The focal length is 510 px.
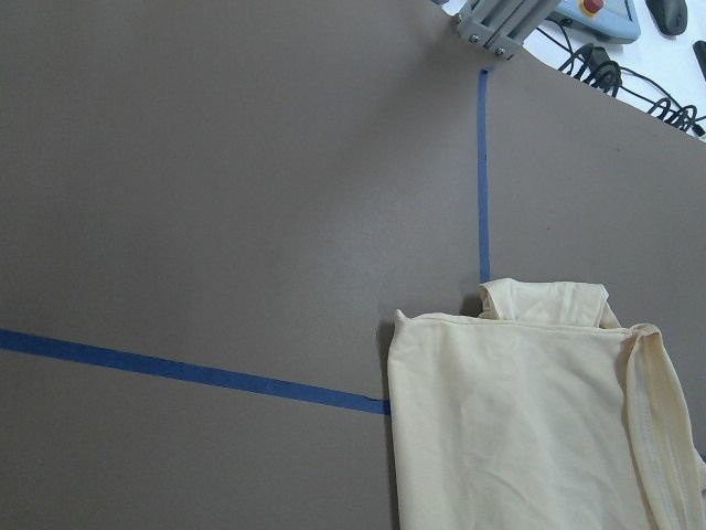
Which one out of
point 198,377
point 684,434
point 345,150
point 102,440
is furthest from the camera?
point 684,434

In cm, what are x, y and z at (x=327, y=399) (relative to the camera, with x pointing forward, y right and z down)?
(32.6, -1.7, 8.3)

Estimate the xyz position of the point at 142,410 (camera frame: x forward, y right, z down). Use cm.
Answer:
(28.1, -11.5, 7.8)

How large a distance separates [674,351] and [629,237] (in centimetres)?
11.6

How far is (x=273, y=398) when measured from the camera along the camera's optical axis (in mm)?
312

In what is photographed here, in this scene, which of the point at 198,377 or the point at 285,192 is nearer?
the point at 198,377

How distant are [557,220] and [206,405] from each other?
0.351 m

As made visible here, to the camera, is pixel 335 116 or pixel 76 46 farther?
pixel 335 116

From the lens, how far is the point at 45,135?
311 millimetres

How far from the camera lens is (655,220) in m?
0.541

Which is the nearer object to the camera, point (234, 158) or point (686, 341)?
point (234, 158)

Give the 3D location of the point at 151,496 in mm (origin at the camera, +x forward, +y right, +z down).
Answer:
(268, -106, 119)

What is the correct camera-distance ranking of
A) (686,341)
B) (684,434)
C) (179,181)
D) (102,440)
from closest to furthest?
(102,440), (179,181), (684,434), (686,341)

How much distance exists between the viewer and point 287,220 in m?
0.359

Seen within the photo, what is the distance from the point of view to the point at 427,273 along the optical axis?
394mm

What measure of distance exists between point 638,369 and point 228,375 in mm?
351

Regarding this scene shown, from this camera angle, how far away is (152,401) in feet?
0.933

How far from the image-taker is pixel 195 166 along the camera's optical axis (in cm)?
34.5

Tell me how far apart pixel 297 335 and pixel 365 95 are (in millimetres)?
218

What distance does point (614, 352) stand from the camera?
1.414 ft

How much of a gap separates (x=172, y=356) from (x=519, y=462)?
24.1cm

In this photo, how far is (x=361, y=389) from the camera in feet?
1.107

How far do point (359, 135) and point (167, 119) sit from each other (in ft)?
0.480
